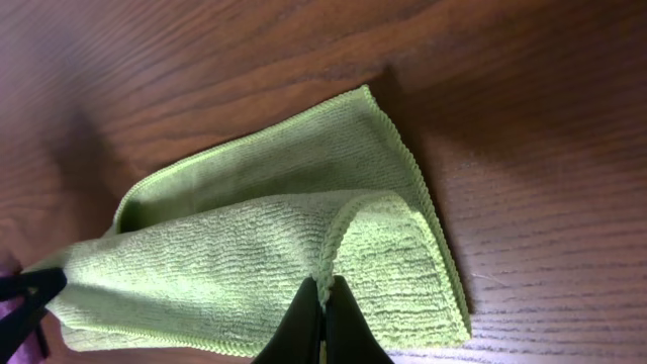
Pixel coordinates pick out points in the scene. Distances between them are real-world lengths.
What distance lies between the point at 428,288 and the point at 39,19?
0.41 m

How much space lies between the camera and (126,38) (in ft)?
0.82

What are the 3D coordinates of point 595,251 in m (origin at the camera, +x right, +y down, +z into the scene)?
(0.106, 0.027, 0.125)

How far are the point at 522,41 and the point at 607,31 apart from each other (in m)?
0.03

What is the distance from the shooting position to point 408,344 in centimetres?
15.7

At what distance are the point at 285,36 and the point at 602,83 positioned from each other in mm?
145

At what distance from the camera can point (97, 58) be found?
0.27 metres

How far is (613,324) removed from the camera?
0.410 ft

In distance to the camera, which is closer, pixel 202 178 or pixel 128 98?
pixel 202 178

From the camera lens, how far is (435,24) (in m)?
0.14

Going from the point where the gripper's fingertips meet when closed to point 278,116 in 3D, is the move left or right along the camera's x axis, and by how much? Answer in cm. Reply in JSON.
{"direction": "left", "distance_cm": 2.4}

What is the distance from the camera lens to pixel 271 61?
0.616ft

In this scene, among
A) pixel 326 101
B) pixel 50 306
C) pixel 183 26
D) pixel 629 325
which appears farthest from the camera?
pixel 50 306

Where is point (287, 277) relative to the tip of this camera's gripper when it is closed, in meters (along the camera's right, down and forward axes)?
(-0.014, 0.008, 0.050)

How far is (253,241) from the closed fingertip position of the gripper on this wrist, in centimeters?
6.8

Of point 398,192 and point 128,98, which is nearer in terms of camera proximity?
point 398,192

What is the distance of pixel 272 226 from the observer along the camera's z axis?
0.472 feet

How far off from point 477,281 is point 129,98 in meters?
0.27

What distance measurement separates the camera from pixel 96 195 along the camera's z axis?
0.956ft

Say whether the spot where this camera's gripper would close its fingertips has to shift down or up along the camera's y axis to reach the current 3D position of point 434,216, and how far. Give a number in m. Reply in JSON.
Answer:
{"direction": "up", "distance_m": 0.018}

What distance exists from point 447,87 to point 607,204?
7.6cm

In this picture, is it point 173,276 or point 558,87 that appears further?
point 173,276

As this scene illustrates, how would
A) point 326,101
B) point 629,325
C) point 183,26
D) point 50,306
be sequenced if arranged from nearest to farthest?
point 629,325 < point 326,101 < point 183,26 < point 50,306

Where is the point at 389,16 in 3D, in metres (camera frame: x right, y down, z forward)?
(0.033, -0.077, 0.154)

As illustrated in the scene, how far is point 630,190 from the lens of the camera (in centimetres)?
11.9

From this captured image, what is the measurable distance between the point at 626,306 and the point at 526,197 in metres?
0.05

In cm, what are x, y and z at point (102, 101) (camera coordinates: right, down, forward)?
(-18.3, -6.6, 27.3)
